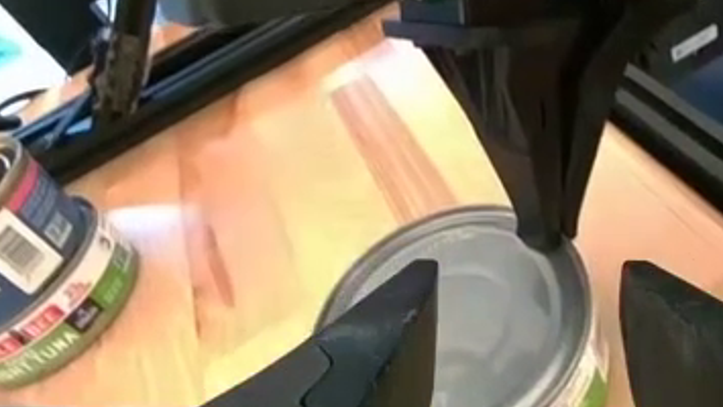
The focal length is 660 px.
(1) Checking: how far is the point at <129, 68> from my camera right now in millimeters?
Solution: 407 mm
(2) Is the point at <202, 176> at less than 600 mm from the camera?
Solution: Yep
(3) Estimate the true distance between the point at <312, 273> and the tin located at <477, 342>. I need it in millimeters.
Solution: 104 mm
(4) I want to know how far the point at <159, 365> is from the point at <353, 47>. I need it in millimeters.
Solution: 214 mm
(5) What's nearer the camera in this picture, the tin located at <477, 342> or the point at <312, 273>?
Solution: The tin located at <477, 342>
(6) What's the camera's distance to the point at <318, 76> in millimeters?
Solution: 398 mm
